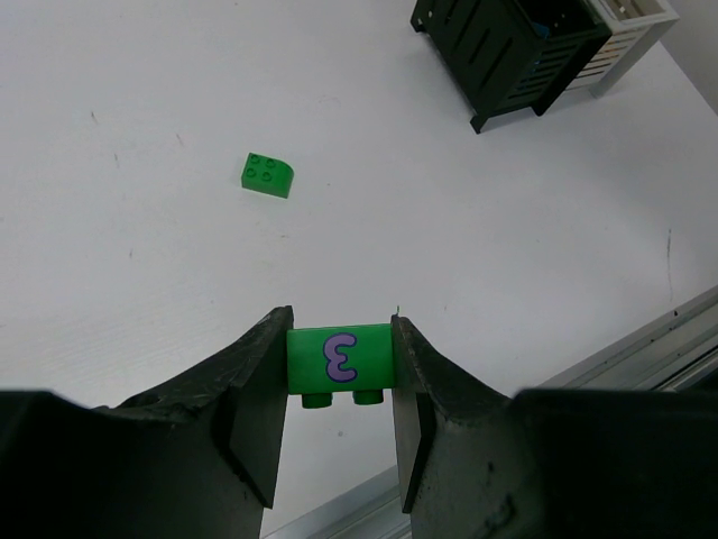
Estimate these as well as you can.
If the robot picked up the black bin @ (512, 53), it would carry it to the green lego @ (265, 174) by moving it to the left in the frame.
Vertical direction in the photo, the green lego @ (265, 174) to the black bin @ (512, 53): up.
